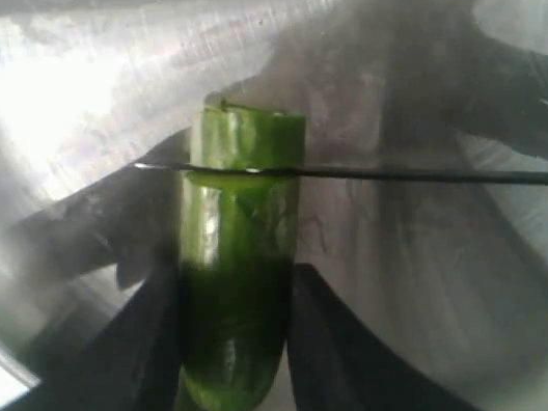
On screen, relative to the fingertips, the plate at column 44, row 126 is higher.
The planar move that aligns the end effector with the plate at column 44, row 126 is 44 mm to the left and 39 mm up.
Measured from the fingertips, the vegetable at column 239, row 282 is 21 mm away.
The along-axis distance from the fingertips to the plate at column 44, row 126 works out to 12 mm.
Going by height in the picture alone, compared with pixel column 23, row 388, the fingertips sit higher.
